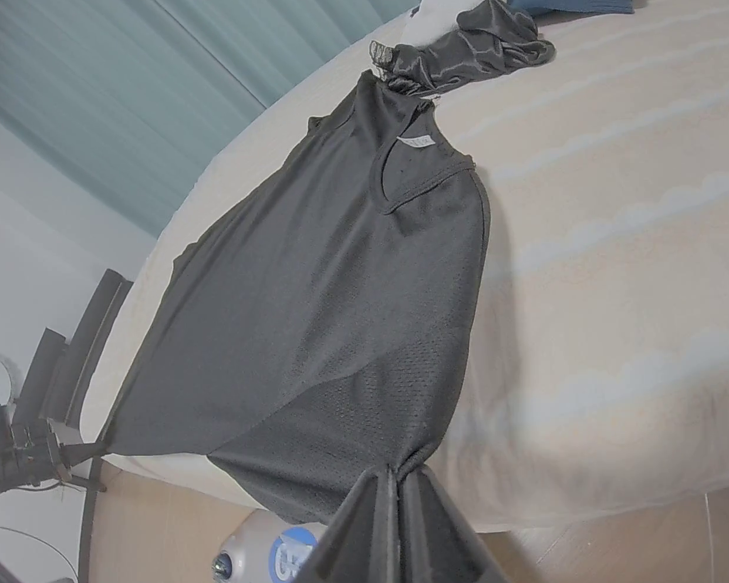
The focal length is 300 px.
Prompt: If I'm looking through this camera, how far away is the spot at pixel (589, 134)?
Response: 16.5 centimetres

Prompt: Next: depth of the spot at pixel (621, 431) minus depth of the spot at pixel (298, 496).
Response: -4.9 centimetres

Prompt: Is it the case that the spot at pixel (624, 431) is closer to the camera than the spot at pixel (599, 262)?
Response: yes

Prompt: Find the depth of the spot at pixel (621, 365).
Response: 9.8 centimetres

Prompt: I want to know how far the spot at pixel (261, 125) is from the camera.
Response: 105.0 centimetres

